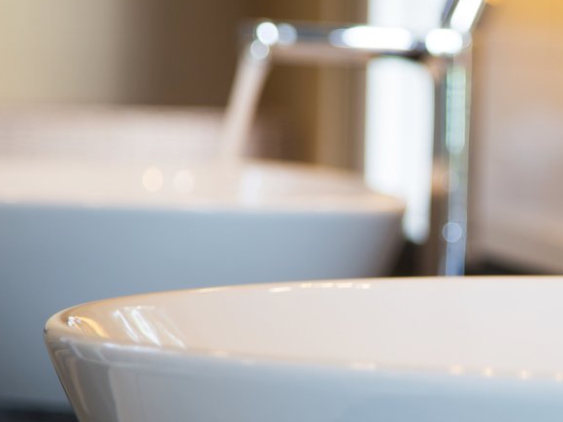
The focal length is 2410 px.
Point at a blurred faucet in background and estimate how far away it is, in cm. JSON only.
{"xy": [445, 81], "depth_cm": 186.9}
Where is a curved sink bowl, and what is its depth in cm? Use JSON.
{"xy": [81, 246], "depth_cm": 151.6}
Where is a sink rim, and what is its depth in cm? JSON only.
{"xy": [546, 377], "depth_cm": 82.9}
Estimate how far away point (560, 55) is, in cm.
234.3
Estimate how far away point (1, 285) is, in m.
1.54
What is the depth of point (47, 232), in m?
1.52
